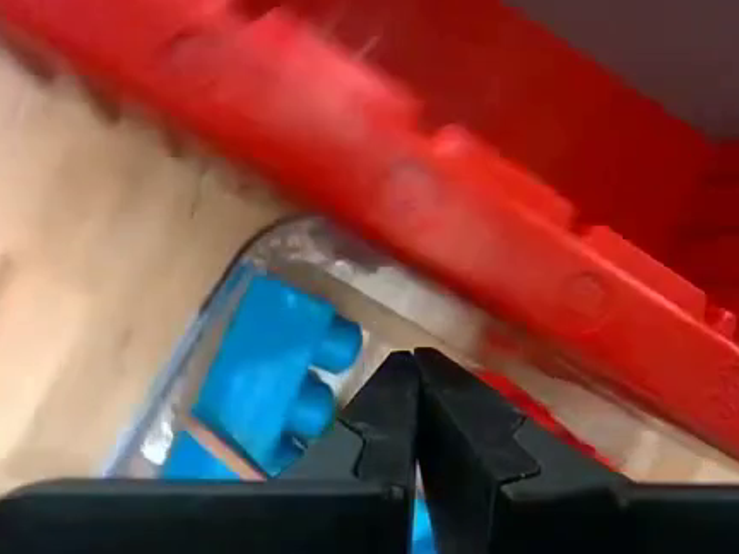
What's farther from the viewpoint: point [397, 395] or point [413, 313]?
Point [413, 313].
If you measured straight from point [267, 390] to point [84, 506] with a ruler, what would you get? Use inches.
8 in.
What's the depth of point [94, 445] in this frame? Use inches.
10 in.
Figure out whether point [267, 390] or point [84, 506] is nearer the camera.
Point [84, 506].
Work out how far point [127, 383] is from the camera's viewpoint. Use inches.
10 in.
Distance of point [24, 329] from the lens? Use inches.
9 in.
